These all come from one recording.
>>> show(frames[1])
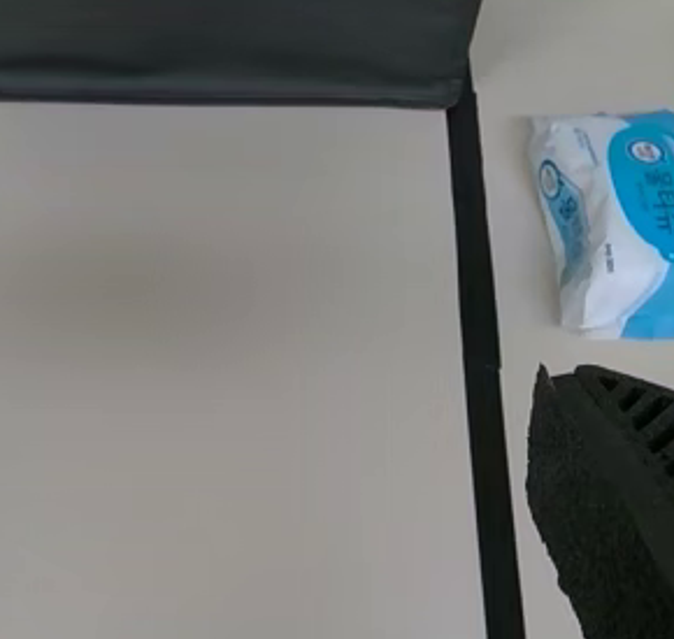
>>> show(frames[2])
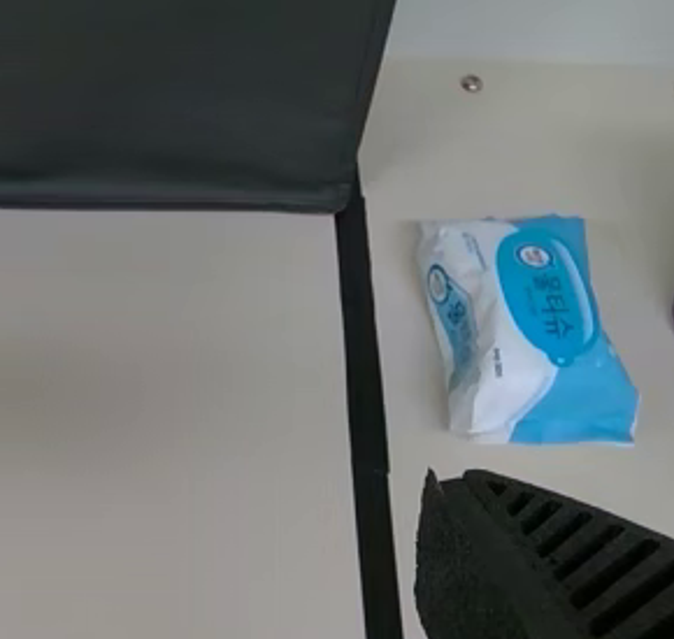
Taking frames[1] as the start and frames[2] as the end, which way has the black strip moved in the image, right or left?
left
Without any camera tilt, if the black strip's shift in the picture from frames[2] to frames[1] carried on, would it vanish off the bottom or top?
top
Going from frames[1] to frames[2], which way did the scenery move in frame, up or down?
down
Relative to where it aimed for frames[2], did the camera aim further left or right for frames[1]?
left
